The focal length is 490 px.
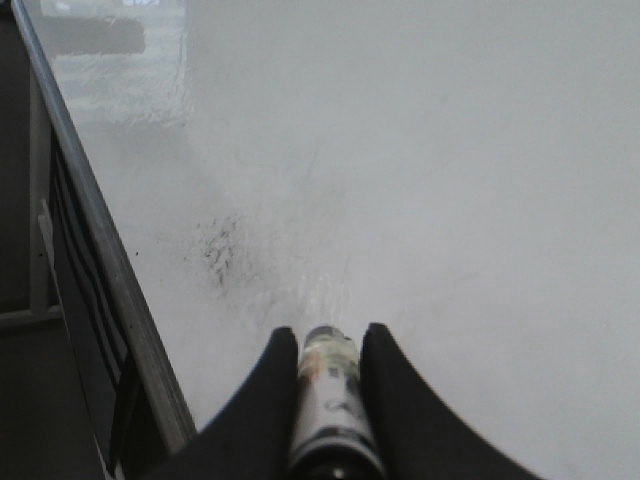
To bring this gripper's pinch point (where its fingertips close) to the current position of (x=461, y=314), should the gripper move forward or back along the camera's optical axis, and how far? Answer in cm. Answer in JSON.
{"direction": "forward", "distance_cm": 13.5}

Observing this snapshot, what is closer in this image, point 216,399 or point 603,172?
point 603,172

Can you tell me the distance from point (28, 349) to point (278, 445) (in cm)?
137.4

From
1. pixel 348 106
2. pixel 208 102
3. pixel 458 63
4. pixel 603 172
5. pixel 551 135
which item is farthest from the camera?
pixel 208 102

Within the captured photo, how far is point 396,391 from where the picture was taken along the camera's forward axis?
8.5 centimetres

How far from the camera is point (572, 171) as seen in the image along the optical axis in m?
0.258

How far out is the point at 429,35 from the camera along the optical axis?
339 mm

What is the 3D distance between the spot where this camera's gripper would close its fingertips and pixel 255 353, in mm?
184

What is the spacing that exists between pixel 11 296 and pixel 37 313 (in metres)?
0.082

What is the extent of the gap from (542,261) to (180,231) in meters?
0.245

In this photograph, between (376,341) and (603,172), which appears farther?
(603,172)

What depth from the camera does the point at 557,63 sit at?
0.941 feet

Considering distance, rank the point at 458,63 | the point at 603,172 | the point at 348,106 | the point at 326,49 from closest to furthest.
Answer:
1. the point at 603,172
2. the point at 458,63
3. the point at 348,106
4. the point at 326,49

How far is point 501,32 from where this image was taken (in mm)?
312

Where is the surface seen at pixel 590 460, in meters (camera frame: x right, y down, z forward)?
(0.111, 0.096, 0.205)

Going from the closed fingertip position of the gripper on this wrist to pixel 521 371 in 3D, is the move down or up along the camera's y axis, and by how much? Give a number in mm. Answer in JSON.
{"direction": "down", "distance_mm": 35}

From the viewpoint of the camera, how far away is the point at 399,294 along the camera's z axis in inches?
10.67

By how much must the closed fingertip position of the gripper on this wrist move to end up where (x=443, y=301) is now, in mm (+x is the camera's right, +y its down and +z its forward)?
(63, 7, 142)

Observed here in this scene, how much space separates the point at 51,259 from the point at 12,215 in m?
0.207

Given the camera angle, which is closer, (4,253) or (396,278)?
(396,278)

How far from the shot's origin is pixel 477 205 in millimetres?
274

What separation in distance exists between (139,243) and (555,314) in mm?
288

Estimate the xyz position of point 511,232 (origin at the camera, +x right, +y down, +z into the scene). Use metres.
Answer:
(0.099, 0.002, 0.259)

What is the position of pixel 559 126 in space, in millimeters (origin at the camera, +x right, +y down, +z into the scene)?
(130, -56, 271)

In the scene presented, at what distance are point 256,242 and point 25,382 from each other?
110.4 cm

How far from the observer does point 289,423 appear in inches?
3.04

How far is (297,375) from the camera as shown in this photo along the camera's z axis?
0.091m
